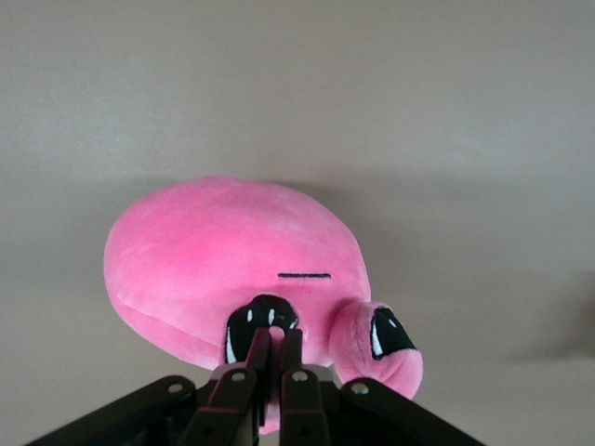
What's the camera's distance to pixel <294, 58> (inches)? 14
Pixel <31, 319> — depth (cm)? 38
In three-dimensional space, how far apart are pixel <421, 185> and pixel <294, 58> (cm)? 19
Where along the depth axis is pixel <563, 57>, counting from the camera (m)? 0.39
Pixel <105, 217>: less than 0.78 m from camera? yes
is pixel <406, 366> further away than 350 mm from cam no
